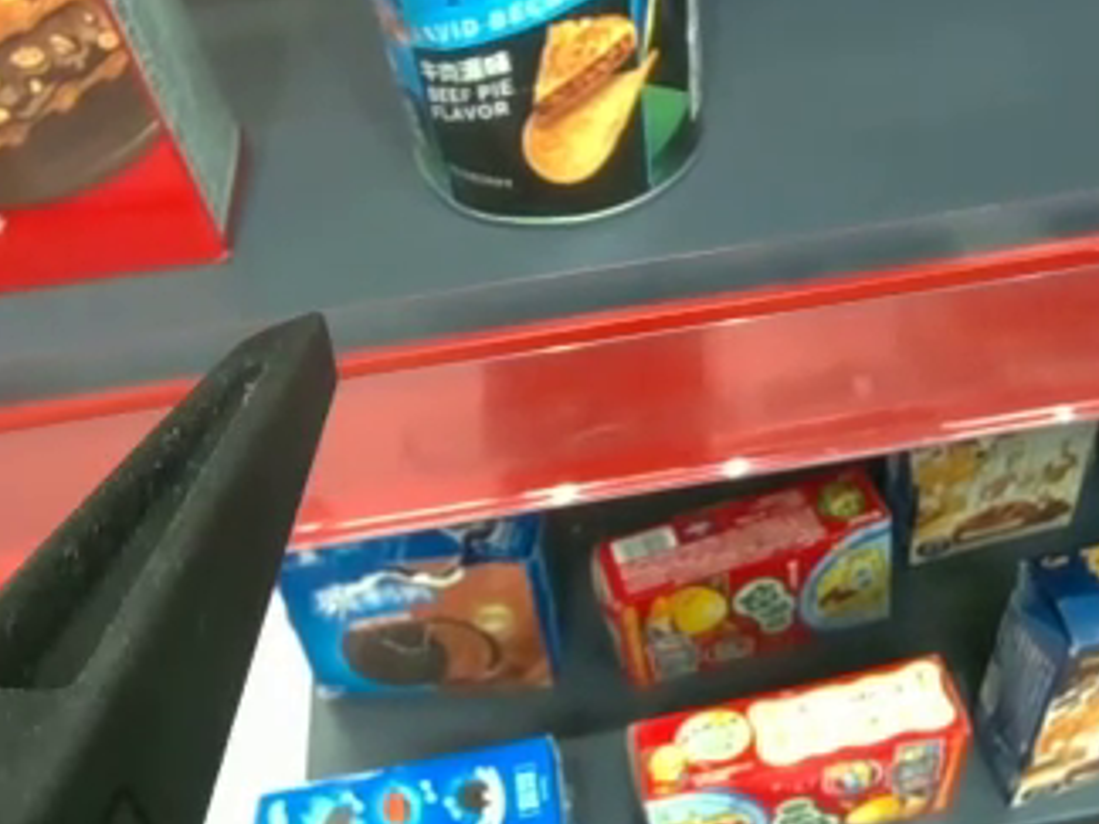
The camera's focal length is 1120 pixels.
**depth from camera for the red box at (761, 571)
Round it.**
about 53 cm

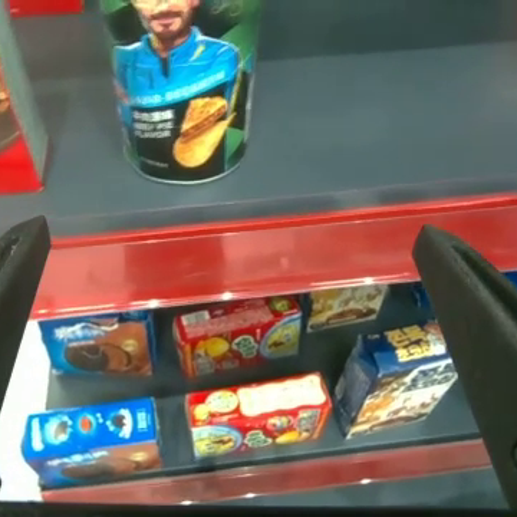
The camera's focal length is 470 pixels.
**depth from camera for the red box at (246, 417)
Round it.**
about 46 cm

